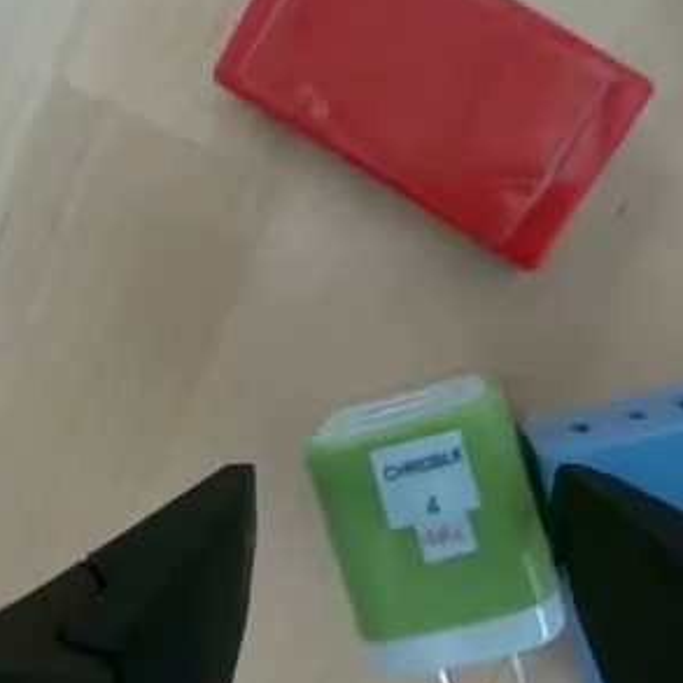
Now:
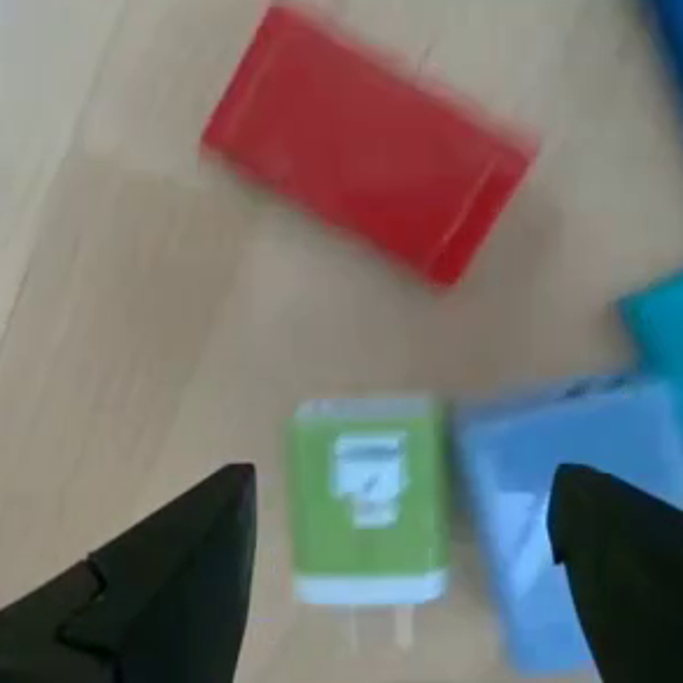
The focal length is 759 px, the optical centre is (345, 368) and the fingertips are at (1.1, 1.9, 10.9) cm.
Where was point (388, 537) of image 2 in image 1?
[469, 567]
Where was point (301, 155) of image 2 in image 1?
[342, 93]
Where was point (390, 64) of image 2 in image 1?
out of view
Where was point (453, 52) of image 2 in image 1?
out of view
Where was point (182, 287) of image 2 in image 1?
[188, 265]
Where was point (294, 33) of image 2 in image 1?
out of view
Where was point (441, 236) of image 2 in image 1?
[521, 200]
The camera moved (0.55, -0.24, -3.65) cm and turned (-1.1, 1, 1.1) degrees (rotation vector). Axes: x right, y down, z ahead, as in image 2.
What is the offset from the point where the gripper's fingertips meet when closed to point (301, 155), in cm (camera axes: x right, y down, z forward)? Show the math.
Match in image 1: (342, 93)
Lens distortion: small
Corrected for the turn = (342, 93) rotated by (1.1, -1, -1.1) degrees = (323, 77)
Shift in y = 77 - 155 = -78 px
Pixels from centre = 77 - 368 = -291 px
Depth = (focal length × move down - pixels from centre × move ahead) / shift = (759 × (-0.24) - (-291) × (-3.65)) / (-78) = (-182.16 - 1062.15) / (-78) = -1244.31 / (-78) = 16.0 cm
Right of the camera = (x - centre x) × depth / focal length = (301 - 345) × 16.0 / 759 = -0.9 cm
Down from the camera = (y - centre y) × depth / focal length = (155 - 368) × 16.0 / 759 = -4.5 cm
From the fingertips = (right, down, depth) - fingertips = (-0.9, -4.5, 16.0) - (1.1, 1.9, 10.9) = (-2.0, -6.4, 5.1) cm
Between the fingers? no
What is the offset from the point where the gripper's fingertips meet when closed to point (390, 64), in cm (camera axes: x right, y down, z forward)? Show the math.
Match in image 1: out of view, so can't triangulate
Depth ≈ 15.2 cm
Right of the camera = (x - centre x) × depth / focal length = (390 - 345) × 15.2 / 759 = 0.9 cm
Down from the camera = (y - centre y) × depth / focal length = (64 - 368) × 15.2 / 759 = -6.1 cm
From the fingertips = (right, down, depth) - fingertips = (0.9, -6.1, 15.2) - (1.1, 1.9, 10.9) = (-0.2, -8.0, 4.3) cm
Between the fingers? no
